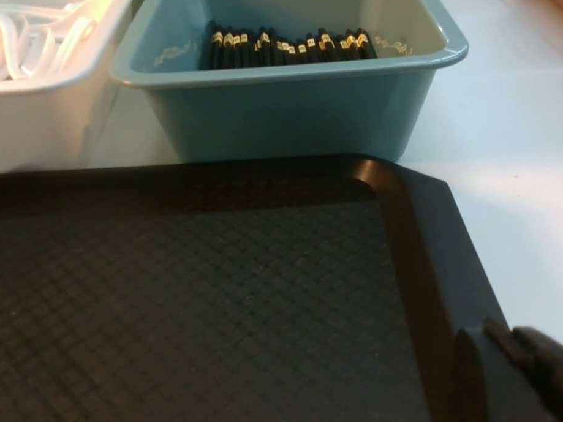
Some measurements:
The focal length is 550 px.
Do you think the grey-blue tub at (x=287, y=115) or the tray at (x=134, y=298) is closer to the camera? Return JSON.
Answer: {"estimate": "tray"}
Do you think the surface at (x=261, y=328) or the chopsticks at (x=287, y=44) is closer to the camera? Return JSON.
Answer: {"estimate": "surface at (x=261, y=328)"}
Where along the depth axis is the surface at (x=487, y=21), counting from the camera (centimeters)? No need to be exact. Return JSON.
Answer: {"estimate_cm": 61}
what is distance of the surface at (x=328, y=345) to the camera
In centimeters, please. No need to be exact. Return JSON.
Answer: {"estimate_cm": 28}
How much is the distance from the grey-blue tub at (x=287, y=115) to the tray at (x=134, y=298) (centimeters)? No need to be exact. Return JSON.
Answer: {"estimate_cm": 16}
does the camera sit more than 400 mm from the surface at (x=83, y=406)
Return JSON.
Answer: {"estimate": false}
